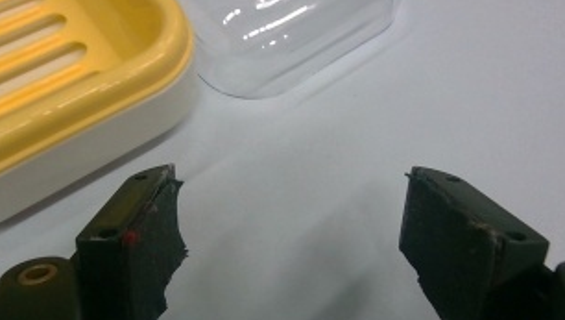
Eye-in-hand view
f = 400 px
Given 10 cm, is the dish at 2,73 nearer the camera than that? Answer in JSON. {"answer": false}
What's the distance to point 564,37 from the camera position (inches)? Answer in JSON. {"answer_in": 7.1}
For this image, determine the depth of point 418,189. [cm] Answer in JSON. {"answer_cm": 9.4}
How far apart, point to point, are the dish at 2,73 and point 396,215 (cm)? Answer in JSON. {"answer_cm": 14.1}
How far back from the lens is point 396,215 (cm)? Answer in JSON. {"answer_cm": 13.1}
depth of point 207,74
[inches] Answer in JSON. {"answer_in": 6.0}
